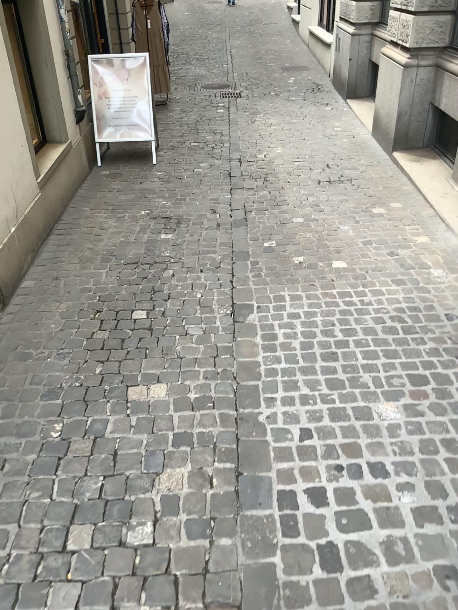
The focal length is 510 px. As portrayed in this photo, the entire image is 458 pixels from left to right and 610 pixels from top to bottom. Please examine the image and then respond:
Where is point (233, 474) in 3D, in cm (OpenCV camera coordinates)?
(2, 69, 199)

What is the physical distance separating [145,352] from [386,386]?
122cm

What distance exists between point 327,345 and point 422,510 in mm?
1024

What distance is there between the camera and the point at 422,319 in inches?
111

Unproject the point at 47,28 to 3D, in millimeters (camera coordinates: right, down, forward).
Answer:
(-1530, -2292, 4309)

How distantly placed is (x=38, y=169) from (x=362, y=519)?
3.43 m

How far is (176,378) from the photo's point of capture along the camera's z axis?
249cm

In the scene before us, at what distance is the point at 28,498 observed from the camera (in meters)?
1.90

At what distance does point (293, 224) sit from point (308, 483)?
2.55 metres

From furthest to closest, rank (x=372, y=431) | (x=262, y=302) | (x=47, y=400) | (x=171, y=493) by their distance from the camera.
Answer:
(x=262, y=302) > (x=47, y=400) > (x=372, y=431) > (x=171, y=493)

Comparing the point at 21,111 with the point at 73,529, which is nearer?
the point at 73,529

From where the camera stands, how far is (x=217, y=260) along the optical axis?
3596mm

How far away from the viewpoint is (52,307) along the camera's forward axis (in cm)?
308

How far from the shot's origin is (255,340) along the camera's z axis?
9.01 ft

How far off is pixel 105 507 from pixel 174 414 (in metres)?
0.52

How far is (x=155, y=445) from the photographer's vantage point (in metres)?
2.13

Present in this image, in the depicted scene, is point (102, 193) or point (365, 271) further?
point (102, 193)

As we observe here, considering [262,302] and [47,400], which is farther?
[262,302]

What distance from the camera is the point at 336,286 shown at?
10.6 ft

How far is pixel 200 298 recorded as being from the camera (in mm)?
3156

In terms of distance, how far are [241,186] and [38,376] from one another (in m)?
3.03

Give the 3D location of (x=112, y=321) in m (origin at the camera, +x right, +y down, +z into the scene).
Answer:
(-0.67, 0.14, 2.94)

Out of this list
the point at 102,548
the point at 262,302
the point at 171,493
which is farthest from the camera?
the point at 262,302
